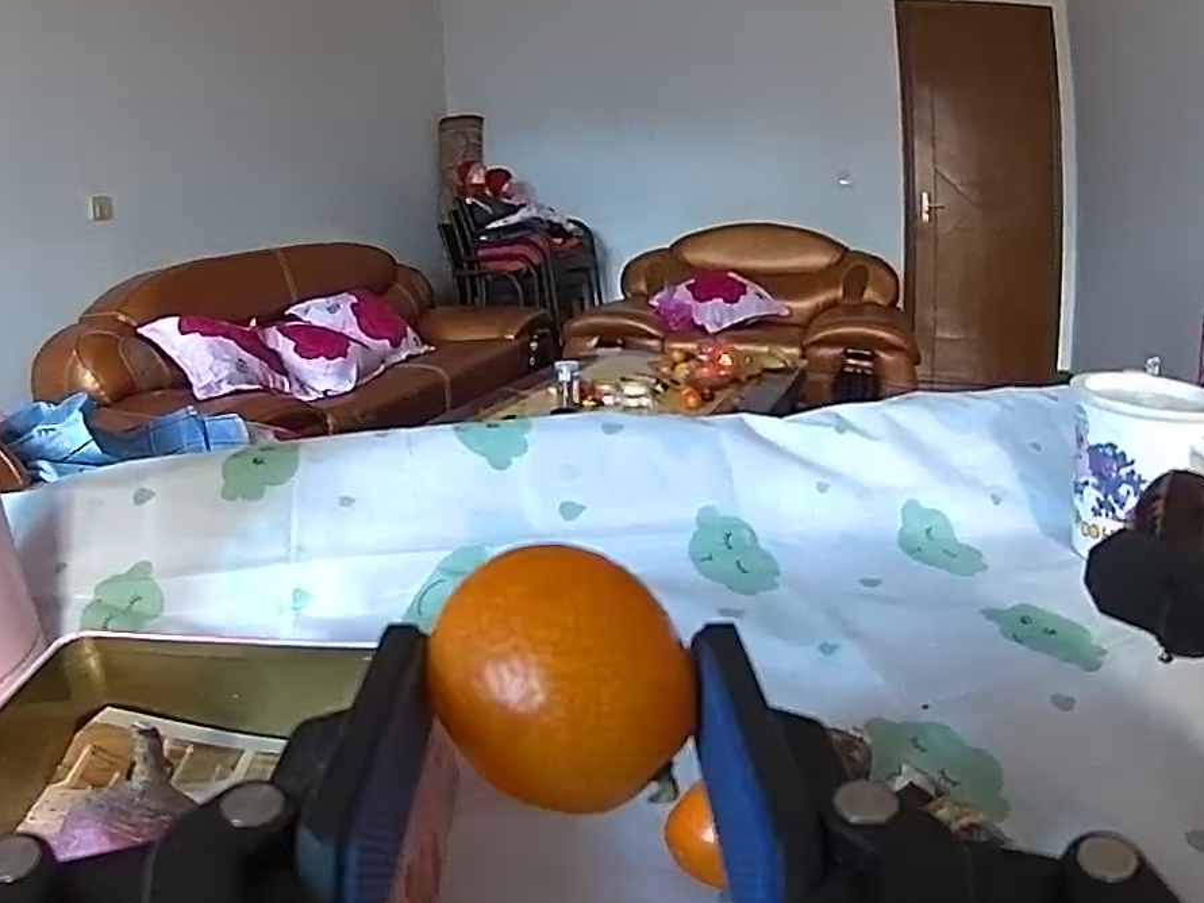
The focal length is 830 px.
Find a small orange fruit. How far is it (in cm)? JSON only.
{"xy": [556, 663], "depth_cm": 10.2}
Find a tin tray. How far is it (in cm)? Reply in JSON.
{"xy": [247, 687], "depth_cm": 27.4}
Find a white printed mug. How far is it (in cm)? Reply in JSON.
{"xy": [1141, 425], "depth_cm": 34.8}
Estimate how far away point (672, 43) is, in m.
4.12
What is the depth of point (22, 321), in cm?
228.5
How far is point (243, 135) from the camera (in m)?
3.18
